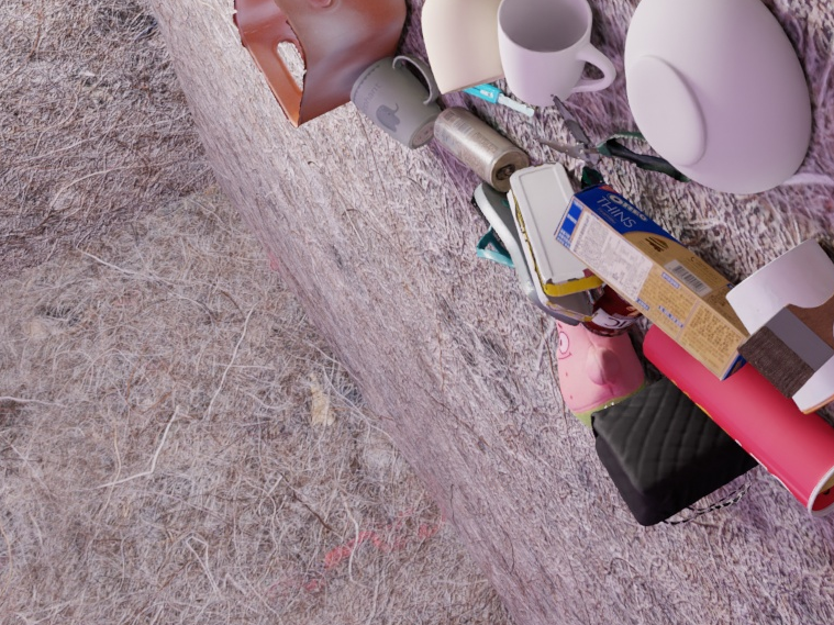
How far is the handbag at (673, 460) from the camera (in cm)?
98.4
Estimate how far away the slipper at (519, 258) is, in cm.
108.2
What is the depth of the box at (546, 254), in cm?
101.5
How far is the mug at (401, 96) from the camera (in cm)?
130.0
